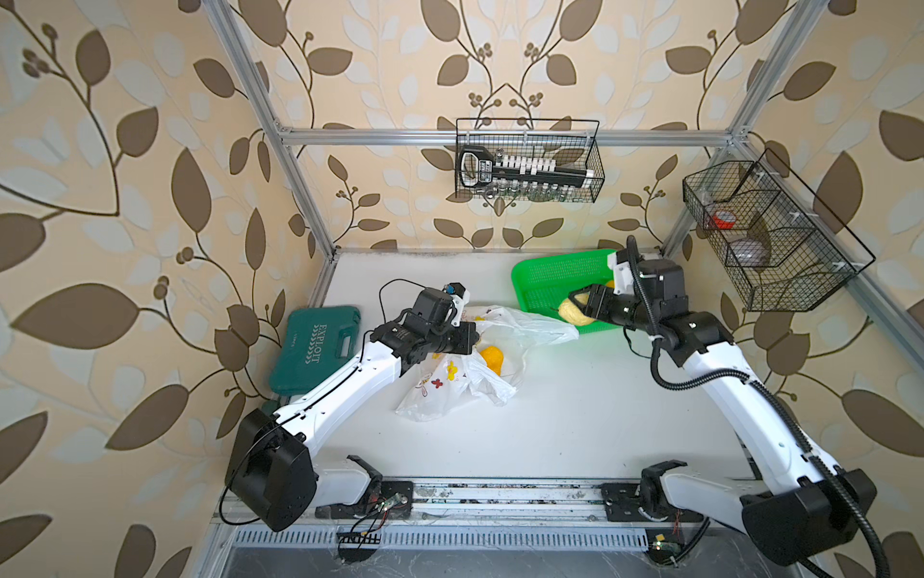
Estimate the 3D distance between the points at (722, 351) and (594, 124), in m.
0.65
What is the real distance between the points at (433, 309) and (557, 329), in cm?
34.1
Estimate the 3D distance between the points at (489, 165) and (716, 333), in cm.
58.3
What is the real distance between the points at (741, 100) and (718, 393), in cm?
79.7
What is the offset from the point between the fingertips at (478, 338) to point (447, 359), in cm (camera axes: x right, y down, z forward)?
-7.0, 4.6, -1.4
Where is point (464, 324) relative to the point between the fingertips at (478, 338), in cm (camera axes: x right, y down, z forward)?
-3.0, -4.1, -9.5
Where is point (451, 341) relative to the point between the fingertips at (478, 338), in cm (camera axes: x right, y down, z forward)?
-5.4, -1.0, -11.6
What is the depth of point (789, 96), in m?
0.80
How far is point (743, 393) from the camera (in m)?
0.46
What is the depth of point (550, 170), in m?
0.84
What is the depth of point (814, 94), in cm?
73.2
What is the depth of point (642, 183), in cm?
107.0
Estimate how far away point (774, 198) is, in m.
0.78
